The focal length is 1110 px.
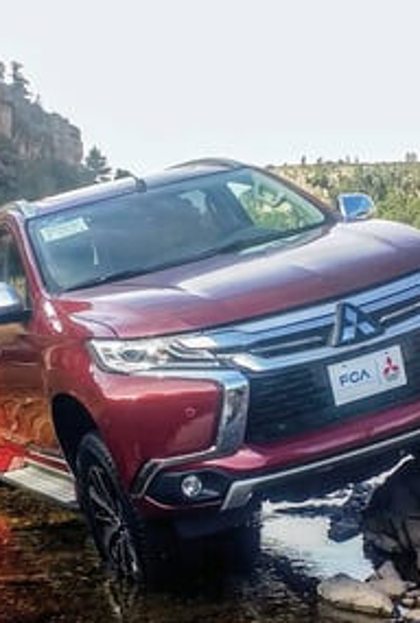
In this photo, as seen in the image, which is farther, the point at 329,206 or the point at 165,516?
the point at 329,206

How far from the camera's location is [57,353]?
225 inches

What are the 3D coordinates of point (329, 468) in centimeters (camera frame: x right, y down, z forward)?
(54, 72, 504)

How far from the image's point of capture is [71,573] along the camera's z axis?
6.29 m

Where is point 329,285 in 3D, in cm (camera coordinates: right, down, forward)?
(56, -12, 523)

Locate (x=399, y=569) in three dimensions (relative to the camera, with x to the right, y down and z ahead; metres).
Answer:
(1.04, 1.41, 6.01)

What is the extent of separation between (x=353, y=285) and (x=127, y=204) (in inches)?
80.8

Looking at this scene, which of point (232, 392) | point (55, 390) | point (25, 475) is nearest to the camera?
point (232, 392)

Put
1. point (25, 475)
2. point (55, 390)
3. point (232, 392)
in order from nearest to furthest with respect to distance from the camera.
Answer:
point (232, 392), point (55, 390), point (25, 475)

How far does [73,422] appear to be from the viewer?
5.86m

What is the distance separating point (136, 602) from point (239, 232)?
7.41 ft

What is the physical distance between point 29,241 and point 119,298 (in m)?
1.32

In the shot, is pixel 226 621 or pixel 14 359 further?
pixel 14 359

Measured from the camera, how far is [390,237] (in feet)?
19.3

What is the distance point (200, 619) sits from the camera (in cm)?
525

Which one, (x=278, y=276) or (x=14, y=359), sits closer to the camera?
(x=278, y=276)

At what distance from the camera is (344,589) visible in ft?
17.6

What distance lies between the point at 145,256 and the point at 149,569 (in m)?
1.81

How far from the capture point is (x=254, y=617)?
17.3 ft

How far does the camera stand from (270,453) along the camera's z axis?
4967mm

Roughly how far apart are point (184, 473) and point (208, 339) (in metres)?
0.61

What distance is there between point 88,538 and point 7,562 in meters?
0.65

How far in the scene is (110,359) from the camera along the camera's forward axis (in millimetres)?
5208
